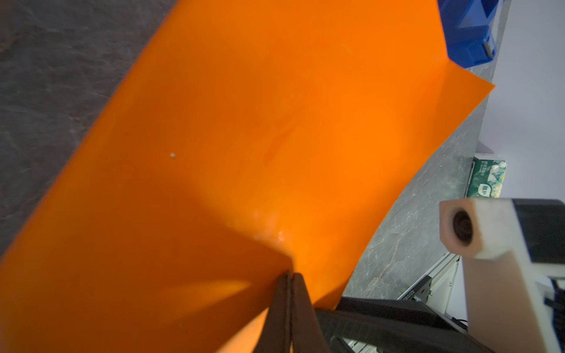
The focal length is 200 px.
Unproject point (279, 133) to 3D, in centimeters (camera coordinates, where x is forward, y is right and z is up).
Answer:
(6.6, -0.2, 1.3)

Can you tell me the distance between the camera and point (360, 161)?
94 millimetres

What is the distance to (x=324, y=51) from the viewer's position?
63 millimetres

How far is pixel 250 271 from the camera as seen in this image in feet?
0.269

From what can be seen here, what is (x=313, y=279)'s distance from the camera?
10.5 centimetres

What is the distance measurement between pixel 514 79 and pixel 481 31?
0.398 meters

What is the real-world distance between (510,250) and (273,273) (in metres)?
0.117

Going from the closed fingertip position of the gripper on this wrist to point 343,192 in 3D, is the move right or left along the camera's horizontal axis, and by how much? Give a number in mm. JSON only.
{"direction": "right", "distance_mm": 28}

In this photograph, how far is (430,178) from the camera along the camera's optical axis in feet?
1.150

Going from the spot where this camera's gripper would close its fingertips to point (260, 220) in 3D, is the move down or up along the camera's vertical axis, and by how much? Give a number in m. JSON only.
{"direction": "up", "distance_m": 0.034}

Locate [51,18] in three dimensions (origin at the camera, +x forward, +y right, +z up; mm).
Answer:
(88, -103, 64)

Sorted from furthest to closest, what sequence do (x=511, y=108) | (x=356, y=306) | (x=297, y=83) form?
(x=511, y=108) > (x=356, y=306) > (x=297, y=83)

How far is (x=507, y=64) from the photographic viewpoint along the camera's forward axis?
42.5 centimetres

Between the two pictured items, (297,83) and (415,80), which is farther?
(415,80)

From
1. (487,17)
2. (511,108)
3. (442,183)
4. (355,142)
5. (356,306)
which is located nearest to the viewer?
(355,142)

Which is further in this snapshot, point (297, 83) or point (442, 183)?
point (442, 183)

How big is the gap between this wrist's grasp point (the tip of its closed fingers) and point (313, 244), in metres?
0.023

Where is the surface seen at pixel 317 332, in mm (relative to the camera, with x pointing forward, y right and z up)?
(61, 10, -46)

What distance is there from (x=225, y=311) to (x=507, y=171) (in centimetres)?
68.5

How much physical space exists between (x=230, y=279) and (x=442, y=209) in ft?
0.425

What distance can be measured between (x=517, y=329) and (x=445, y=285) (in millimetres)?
620

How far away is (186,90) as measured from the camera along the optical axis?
0.049 meters

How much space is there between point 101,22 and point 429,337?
0.213m

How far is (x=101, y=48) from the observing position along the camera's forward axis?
98mm

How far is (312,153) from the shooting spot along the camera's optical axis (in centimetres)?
7.8

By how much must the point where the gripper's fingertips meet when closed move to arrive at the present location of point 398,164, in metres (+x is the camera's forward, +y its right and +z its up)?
(0.017, 0.063, 0.056)

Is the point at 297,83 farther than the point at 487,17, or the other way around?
the point at 487,17
